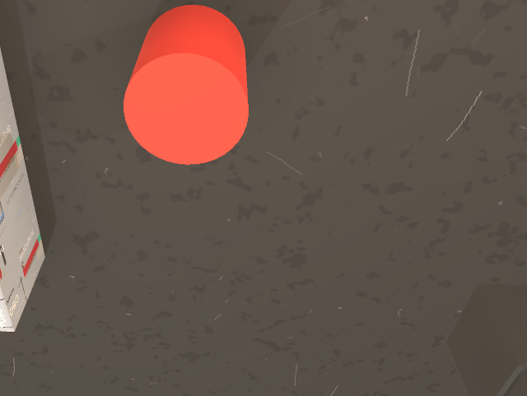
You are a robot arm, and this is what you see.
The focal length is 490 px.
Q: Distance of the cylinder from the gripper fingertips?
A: 0.099 m away.
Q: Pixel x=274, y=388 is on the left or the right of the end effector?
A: Should be right.
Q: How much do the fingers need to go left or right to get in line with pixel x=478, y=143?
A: Roughly 0.133 m right for pixel x=478, y=143.
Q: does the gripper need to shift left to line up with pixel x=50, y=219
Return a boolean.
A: true
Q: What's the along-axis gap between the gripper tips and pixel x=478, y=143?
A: Around 0.148 m to go.
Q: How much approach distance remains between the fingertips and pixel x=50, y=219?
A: Approximately 0.151 m.
